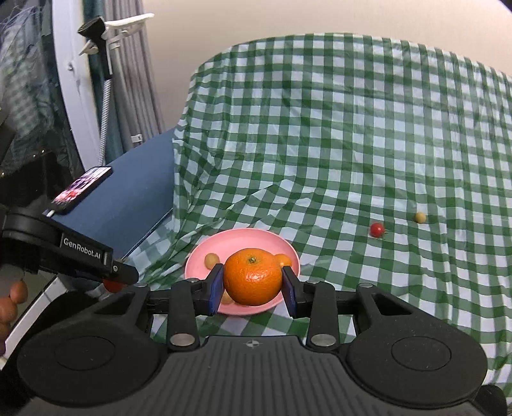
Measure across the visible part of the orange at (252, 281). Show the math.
Real size ≈ 3.2 cm
Opposite edges: (252, 248), (252, 305)
Size in the image = 305 − 248 = 57 px
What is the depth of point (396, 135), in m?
0.552
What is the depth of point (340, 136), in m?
0.604
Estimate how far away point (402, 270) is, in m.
0.379
